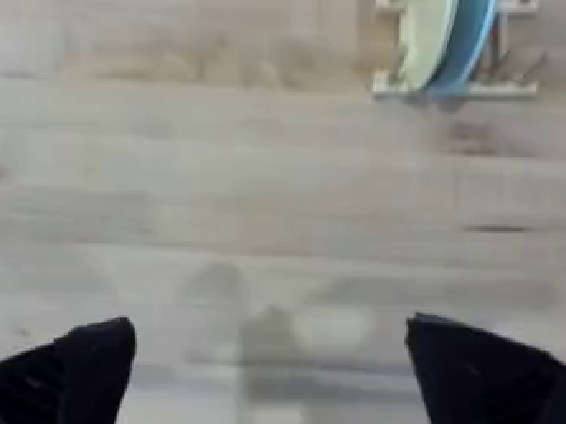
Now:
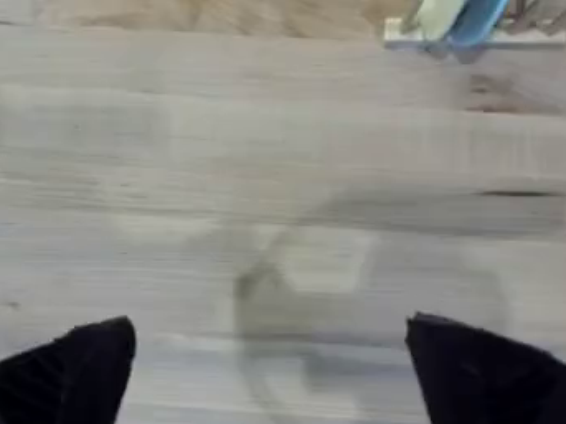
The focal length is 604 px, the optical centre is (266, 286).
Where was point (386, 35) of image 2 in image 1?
[375, 87]
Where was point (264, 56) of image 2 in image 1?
[265, 105]
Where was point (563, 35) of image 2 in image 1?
[534, 87]
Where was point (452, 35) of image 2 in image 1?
[433, 86]
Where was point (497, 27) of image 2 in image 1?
[473, 79]
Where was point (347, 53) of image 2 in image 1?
[340, 103]
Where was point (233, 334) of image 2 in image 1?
[233, 361]
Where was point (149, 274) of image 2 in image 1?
[154, 304]
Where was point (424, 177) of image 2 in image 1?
[413, 214]
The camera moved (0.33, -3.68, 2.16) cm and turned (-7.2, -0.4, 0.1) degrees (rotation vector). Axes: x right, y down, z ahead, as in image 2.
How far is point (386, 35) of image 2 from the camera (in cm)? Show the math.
Same point in image 1: (375, 87)
Lens distortion: small
With the camera's turn undone = (375, 87) rotated by (7.2, 0.4, -0.1) degrees = (385, -2)
Disparity in y = -2 - 35 = -37 px
Pixels from centre = -2 - 286 = -288 px
Depth = (focal length × move down - pixels from centre × move ahead) / disparity = (604 × (-3.68) - (-288) × 2.16) / (-37) = (-2222.72 - (-622.08)) / (-37) = -1600.64 / (-37) = 43.3 cm
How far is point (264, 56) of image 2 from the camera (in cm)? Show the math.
Same point in image 1: (265, 105)
Lens distortion: small
With the camera's turn undone = (265, 105) rotated by (7.2, 0.4, -0.1) degrees = (269, 19)
Disparity in y = 19 - 56 = -37 px
Pixels from centre = 19 - 286 = -267 px
Depth = (focal length × move down - pixels from centre × move ahead) / disparity = (604 × (-3.68) - (-267) × 2.16) / (-37) = (-2222.72 - (-576.72)) / (-37) = -1646 / (-37) = 44.5 cm
